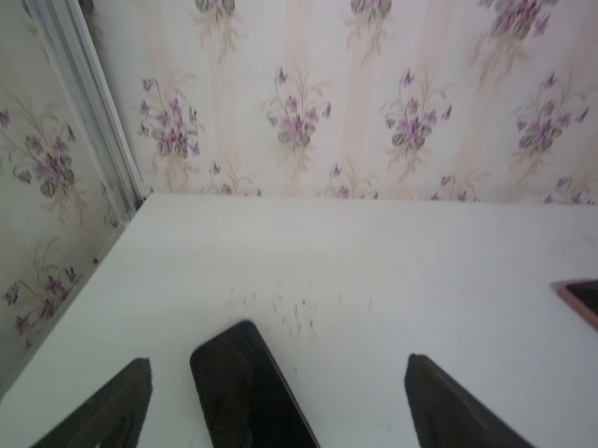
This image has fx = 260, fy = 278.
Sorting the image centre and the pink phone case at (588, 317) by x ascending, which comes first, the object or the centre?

the centre

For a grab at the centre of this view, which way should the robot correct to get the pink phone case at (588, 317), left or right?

right

